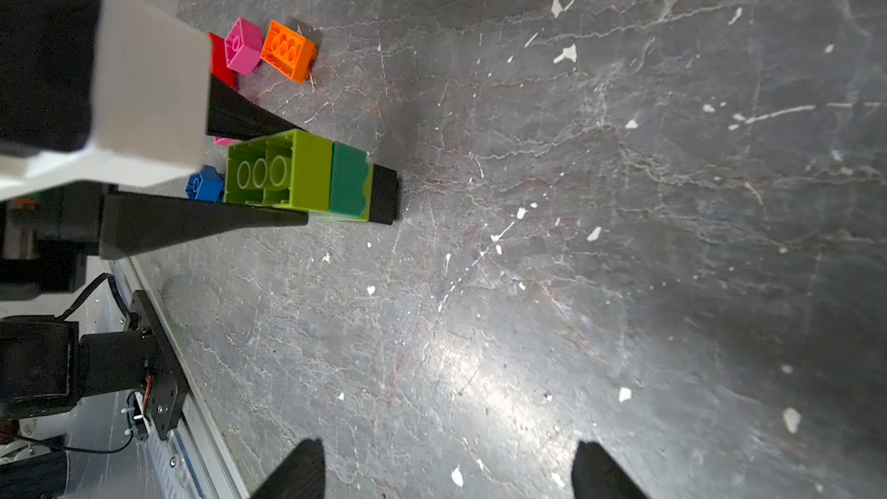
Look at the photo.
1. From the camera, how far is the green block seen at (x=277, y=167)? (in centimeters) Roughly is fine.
18 cm
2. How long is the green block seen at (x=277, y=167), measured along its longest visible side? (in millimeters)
52 mm
